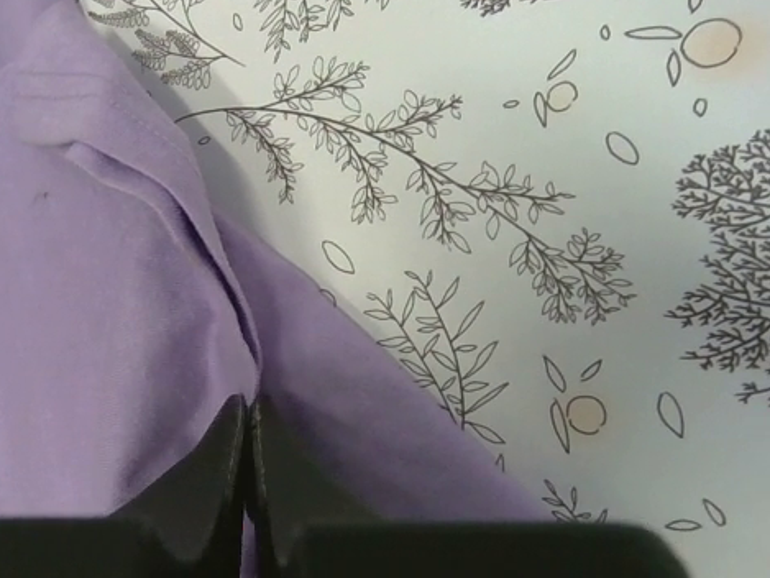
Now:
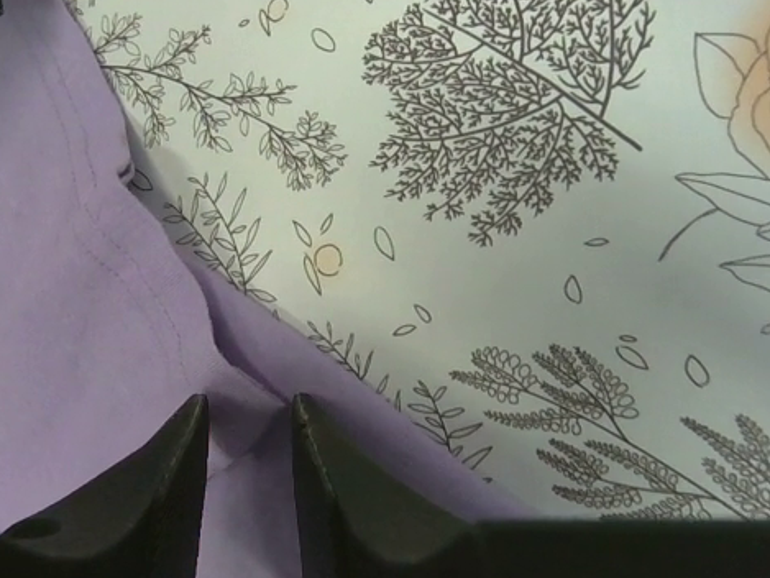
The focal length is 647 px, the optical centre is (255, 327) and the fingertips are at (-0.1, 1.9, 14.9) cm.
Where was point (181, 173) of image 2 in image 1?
[396, 263]
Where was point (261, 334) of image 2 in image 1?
[475, 480]
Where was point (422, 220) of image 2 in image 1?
[733, 400]
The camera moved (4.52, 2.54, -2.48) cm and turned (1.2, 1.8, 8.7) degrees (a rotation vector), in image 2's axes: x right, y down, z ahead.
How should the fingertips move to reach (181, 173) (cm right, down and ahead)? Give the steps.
Same point in image 1: (396, 263)
Lens distortion: small
Corrected for the turn = (396, 263) rotated by (-1.2, -1.8, -8.7) degrees = (364, 258)
Parallax in x = 364 - 181 = 183 px
Pixels from centre = 364 - 255 = 109 px
Depth = (focal length * move right - pixels from centre * move ahead) / parallax = (647 * 4.52 - 109 * (-2.48)) / 183 = (2924.44 - (-270.32)) / 183 = 3194.76 / 183 = 17.5 cm
Right of the camera = (x - centre x) * depth / focal length = (181 - 255) * 17.5 / 647 = -2.0 cm
Down from the camera = (y - centre y) * depth / focal length = (173 - 327) * 17.5 / 647 = -4.2 cm
From the fingertips = (right, down, depth) - fingertips = (-2.0, -4.2, 17.5) - (-0.1, 1.9, 14.9) = (-1.9, -6.1, 2.6) cm
Is that point where the fingertips would close? no
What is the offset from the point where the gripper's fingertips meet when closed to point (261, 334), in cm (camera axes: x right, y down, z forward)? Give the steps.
Same point in image 1: (475, 480)
Lens distortion: small
Corrected for the turn = (475, 480) rotated by (-1.2, -1.8, -8.7) degrees = (475, 459)
Parallax in x = 475 - 261 = 214 px
Pixels from centre = 475 - 255 = 220 px
Depth = (focal length * move right - pixels from centre * move ahead) / parallax = (647 * 4.52 - 220 * (-2.48)) / 214 = (2924.44 - (-545.6)) / 214 = 3470.04 / 214 = 16.2 cm
Right of the camera = (x - centre x) * depth / focal length = (261 - 255) * 16.2 / 647 = 0.2 cm
Down from the camera = (y - centre y) * depth / focal length = (334 - 327) * 16.2 / 647 = 0.2 cm
From the fingertips = (right, down, depth) - fingertips = (0.2, 0.2, 16.2) - (-0.1, 1.9, 14.9) = (0.3, -1.7, 1.3) cm
Is that point where the fingertips would close? no
